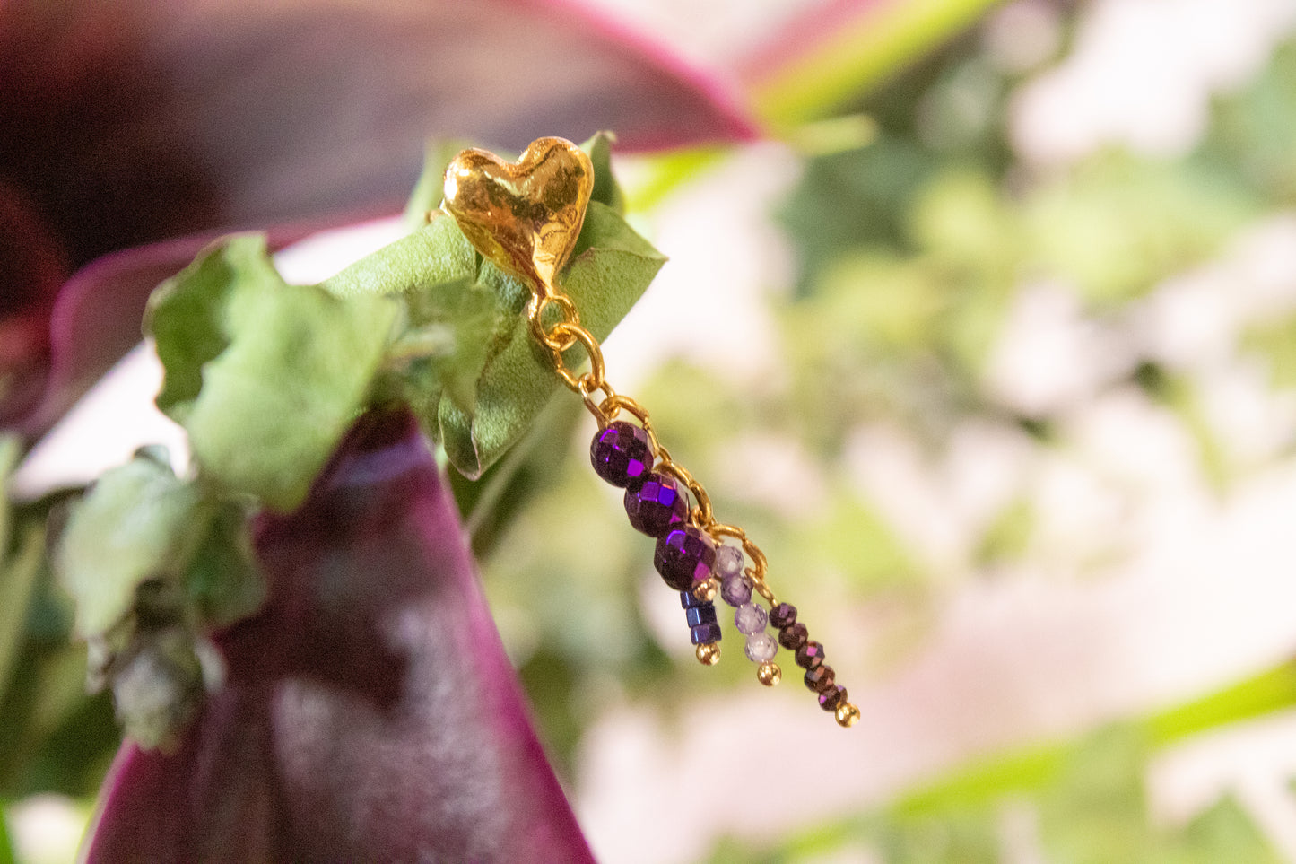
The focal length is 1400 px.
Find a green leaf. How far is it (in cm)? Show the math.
Location: (498, 326)
Opposite edges: (404, 383), (651, 246)
Apparent span = sqrt((651 - 404)^2 + (383 - 246)^2) = 282 px
Physical span ≈ 1.7 cm
Distance from the camera = focal length * physical span / apparent span = 1400 * 1.7 / 282 = 8.4 cm
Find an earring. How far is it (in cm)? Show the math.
Location: (629, 449)
Opposite edges: (478, 153), (841, 724)
Apparent span = sqrt((841 - 478)^2 + (724 - 153)^2) = 677 px
Physical span ≈ 4.3 cm
Distance from the camera = focal length * physical span / apparent span = 1400 * 4.3 / 677 = 8.9 cm
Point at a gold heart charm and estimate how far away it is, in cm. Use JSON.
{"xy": [523, 206], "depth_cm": 8.2}
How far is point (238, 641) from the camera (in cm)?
8.0
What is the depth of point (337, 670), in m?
0.08
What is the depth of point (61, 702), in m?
0.11
